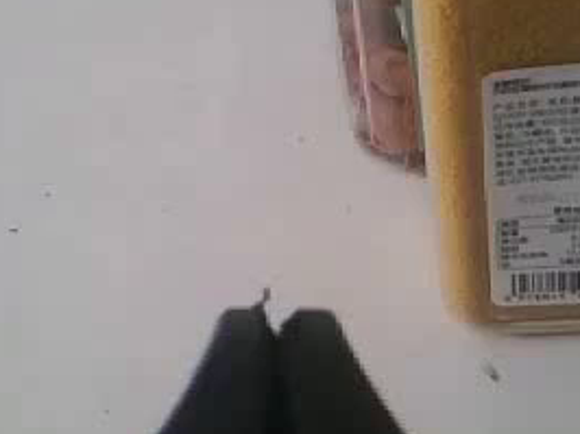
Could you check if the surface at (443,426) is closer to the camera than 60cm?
yes
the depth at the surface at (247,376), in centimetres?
It's 10.0cm away.
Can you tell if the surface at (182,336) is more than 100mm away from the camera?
yes
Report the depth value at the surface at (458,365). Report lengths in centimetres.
The depth is 27.4cm.
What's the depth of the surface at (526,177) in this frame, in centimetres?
I'd estimate 23.0cm.
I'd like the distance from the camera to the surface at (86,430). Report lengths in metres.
Looks like 0.276m.
